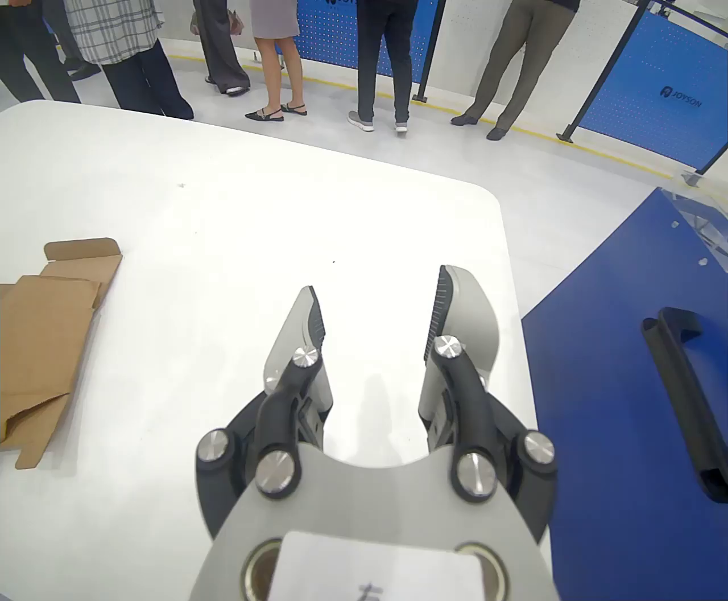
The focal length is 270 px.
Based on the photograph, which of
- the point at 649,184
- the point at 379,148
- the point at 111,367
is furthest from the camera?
the point at 649,184

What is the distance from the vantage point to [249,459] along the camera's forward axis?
7.1cm

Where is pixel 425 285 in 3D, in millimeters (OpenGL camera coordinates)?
(62, 1, -327)

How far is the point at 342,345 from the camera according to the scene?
26.5cm

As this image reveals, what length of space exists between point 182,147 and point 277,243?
11.45 inches

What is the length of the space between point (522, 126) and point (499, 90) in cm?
41.7

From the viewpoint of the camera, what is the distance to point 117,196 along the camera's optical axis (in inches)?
13.53

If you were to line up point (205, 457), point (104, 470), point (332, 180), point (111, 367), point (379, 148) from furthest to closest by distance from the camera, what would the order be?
point (379, 148), point (332, 180), point (111, 367), point (104, 470), point (205, 457)

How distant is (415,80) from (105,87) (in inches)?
105.60

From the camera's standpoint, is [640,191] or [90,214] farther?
[640,191]

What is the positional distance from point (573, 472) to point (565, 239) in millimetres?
1719

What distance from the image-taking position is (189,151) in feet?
1.406

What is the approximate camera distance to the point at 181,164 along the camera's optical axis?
406mm

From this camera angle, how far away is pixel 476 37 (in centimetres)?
216.1

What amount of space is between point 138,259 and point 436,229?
1.234ft

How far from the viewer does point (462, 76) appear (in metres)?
2.393

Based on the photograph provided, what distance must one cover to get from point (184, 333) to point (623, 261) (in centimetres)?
44.5

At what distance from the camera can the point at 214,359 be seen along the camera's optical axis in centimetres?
23.6

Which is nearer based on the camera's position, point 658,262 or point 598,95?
point 658,262

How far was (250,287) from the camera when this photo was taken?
11.37 inches

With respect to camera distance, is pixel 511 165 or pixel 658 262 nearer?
pixel 658 262

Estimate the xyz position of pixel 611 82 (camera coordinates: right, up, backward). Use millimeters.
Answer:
(1981, 1712, -2148)

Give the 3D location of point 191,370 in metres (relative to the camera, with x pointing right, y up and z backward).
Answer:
(-0.159, -0.073, -0.227)
